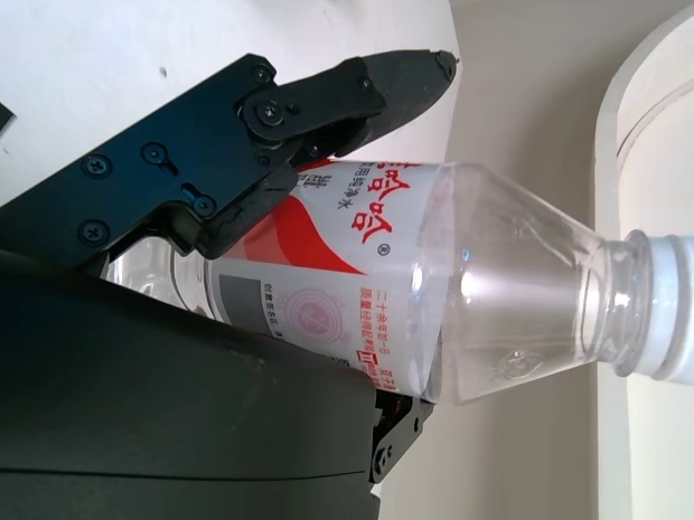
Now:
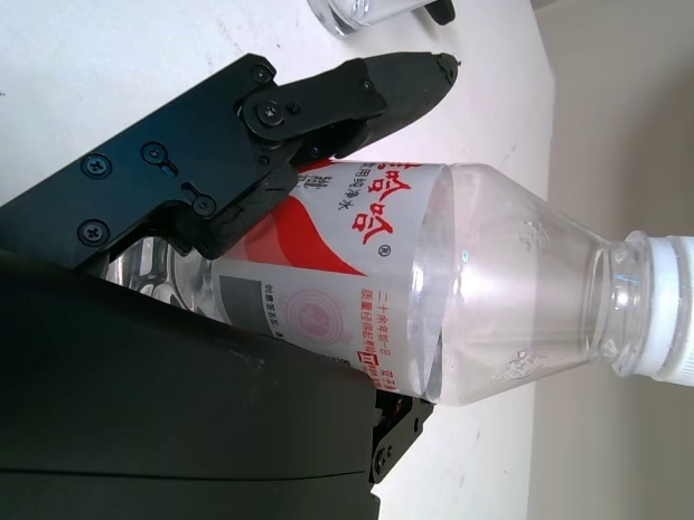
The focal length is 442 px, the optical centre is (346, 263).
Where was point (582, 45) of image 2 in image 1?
[490, 36]
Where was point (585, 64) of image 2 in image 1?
[491, 55]
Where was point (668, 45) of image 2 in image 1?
[560, 51]
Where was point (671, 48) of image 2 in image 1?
[562, 55]
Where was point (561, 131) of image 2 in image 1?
[461, 115]
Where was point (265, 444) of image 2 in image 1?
on the gripper
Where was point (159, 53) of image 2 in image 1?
out of view
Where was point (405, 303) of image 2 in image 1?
moved
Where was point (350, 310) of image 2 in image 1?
moved
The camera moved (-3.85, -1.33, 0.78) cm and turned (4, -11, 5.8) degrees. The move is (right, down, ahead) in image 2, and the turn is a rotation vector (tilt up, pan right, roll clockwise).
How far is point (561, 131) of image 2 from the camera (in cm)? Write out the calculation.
In image 1: (461, 115)
Lens distortion: small
Corrected for the turn = (461, 115) rotated by (-4, 11, -5.8) degrees = (538, 124)
Parallax in x = 538 - 561 = -23 px
Pixels from centre = 538 - 346 = 192 px
Depth = (focal length * move right - pixels from centre * move ahead) / parallax = (442 * (-3.85) - 192 * 0.78) / (-23) = (-1701.7 - 149.76) / (-23) = -1851.46 / (-23) = 80.5 cm
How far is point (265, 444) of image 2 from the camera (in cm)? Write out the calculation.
In image 1: it moves with the camera, so can't triangulate
Depth ~ 6.8 cm
